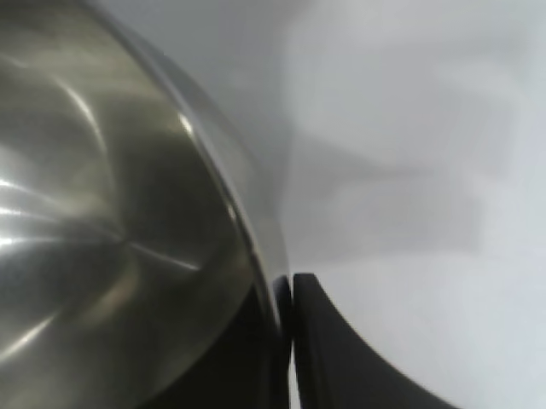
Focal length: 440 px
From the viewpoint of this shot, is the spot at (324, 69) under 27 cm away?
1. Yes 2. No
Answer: 1. Yes
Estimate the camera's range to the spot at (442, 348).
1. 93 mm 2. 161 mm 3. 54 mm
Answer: 2. 161 mm
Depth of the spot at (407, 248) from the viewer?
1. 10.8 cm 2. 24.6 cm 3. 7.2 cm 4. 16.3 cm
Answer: 4. 16.3 cm
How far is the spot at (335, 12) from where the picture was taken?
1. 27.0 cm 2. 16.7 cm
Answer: 2. 16.7 cm
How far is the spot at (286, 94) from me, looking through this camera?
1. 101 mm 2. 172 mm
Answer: 2. 172 mm
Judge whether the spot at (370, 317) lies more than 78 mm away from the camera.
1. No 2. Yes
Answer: 2. Yes
